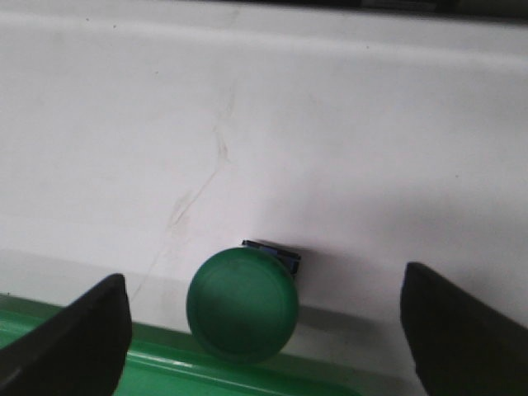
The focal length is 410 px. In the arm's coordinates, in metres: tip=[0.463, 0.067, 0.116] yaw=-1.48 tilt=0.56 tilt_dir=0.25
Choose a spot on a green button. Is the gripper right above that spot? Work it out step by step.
Green button: at (242, 301)
Going straight down, the gripper lands at: (277, 295)
Error right in the picture ≈ -0.012 m
Error up in the picture ≈ -0.002 m
Picture right, in the arm's axes = (cos(yaw), sin(yaw)) = (cos(-1.48), sin(-1.48)) = (0.091, -0.996)
Picture up, in the arm's axes = (-sin(yaw), cos(yaw)) = (0.996, 0.091)
Move = error right * picture right + error up * picture up = -0.012 * (0.091, -0.996) + (-0.002) * (0.996, 0.091) = (-0.003, 0.012) m
Target = tip + move = (0.463, 0.067) + (-0.003, 0.012) = (0.460, 0.079) m
Length of the move = sqrt((-0.003)^2 + 0.012^2) = 0.012 m
Lined up (within 0.02 m)? 0.012 < 0.02, so yes
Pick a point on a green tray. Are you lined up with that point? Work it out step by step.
Green tray: at (167, 365)
Going straight down, the gripper lands at: (277, 295)
Error right in the picture ≈ -0.055 m
Error up in the picture ≈ -0.033 m
Picture right, in the arm's axes = (cos(yaw), sin(yaw)) = (cos(-1.48), sin(-1.48)) = (0.091, -0.996)
Picture up, in the arm's axes = (-sin(yaw), cos(yaw)) = (0.996, 0.091)
Move = error right * picture right + error up * picture up = -0.055 * (0.091, -0.996) + (-0.033) * (0.996, 0.091) = (-0.038, 0.052) m
Target = tip + move = (0.463, 0.067) + (-0.038, 0.052) = (0.425, 0.119) m
Length of the move = sqrt((-0.038)^2 + 0.052^2) = 0.064 m
Lined up (within 0.02 m)? 0.064 >= 0.02, so no
